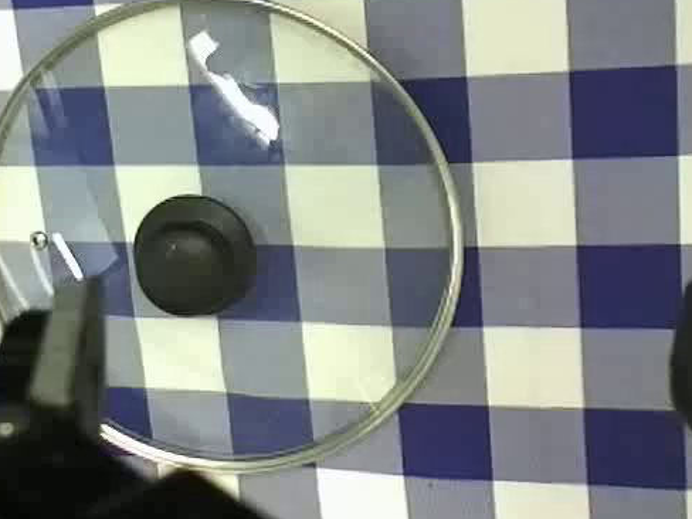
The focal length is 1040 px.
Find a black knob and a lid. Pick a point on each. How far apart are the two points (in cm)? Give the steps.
Black knob: pixel (192, 247), depth ≈ 46.5 cm
Lid: pixel (217, 165), depth ≈ 51.1 cm
Offset across the image ≈ 4.0 cm
Depth offset = 51.1 − 46.5 = 4.6 cm
Total distance = √(offset across the image² + depth offset²) = √(4.0² + 4.6²) = 6.1 cm
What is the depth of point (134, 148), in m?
0.52
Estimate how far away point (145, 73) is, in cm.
50.9
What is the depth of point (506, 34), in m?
0.46
